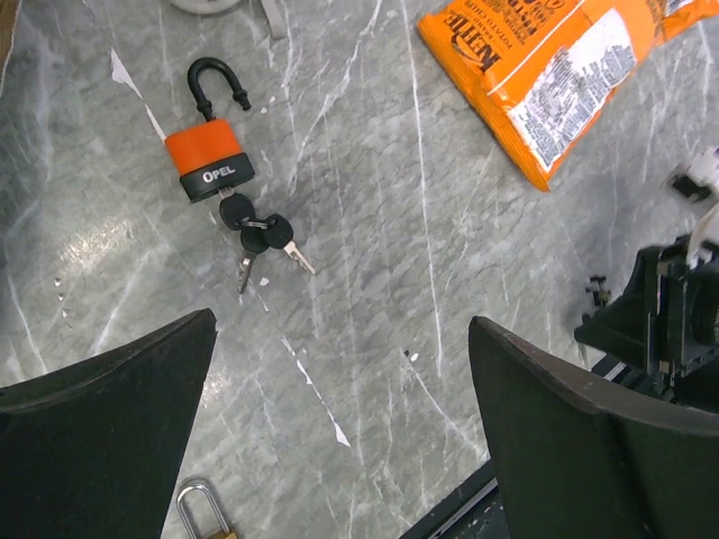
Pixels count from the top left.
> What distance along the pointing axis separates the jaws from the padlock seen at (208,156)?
roughly 15.0 cm
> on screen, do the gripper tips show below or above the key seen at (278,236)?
below
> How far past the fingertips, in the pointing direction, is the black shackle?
roughly 21.0 cm
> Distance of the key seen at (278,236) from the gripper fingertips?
roughly 17.6 cm
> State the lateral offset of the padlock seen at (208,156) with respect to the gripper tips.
left 9.1 cm
